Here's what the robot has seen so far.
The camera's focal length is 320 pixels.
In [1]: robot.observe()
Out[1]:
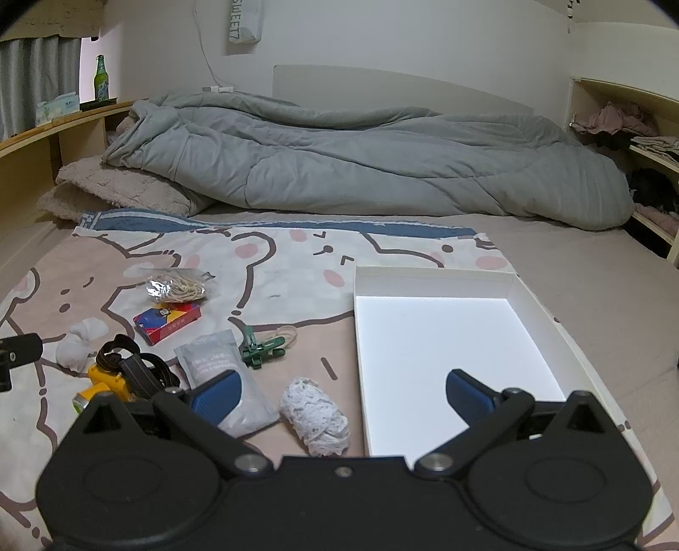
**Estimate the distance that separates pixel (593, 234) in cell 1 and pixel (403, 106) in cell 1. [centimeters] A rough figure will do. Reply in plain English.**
That's roughly 82 centimetres.

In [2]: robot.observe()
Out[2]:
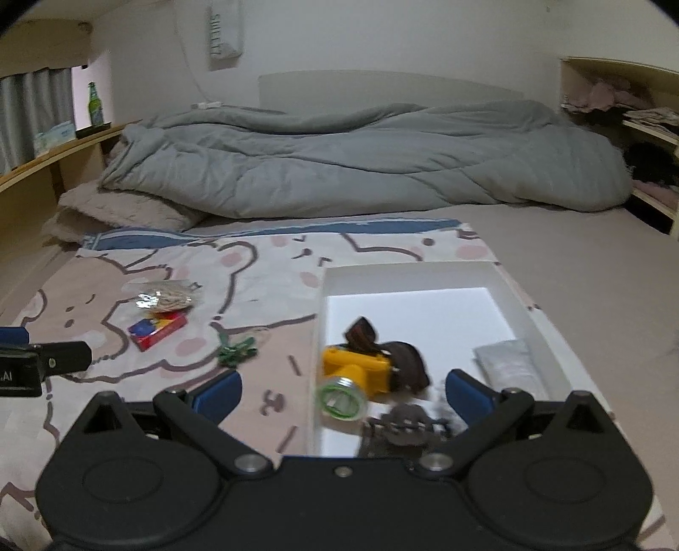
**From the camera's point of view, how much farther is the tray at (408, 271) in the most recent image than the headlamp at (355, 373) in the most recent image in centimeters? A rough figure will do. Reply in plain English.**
Something like 17 centimetres.

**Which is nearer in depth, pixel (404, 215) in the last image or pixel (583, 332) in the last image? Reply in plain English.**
Pixel (583, 332) in the last image is nearer the lens.

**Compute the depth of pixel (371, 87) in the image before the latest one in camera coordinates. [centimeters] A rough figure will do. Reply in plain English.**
Around 105 centimetres.

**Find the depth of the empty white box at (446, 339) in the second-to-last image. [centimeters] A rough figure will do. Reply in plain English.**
40 centimetres, roughly.

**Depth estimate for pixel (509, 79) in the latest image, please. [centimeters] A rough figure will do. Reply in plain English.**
Roughly 104 centimetres from the viewpoint.

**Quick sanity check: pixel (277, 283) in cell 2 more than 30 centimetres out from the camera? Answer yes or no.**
yes

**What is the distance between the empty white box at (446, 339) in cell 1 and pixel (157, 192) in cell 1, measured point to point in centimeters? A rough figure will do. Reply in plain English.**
Somewhere around 70 centimetres.

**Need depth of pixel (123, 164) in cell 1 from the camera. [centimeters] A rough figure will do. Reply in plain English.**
The depth is 58 centimetres.

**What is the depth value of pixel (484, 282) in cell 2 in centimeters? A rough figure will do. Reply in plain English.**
Its depth is about 48 centimetres.

